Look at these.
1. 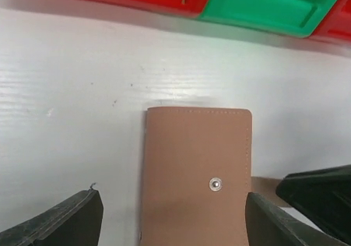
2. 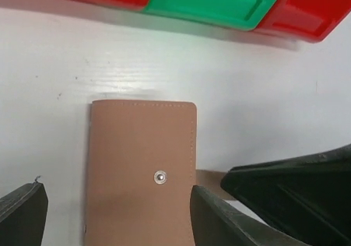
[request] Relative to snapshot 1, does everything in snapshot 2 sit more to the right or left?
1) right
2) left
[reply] 2
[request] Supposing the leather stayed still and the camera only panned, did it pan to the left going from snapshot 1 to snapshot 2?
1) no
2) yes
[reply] 1
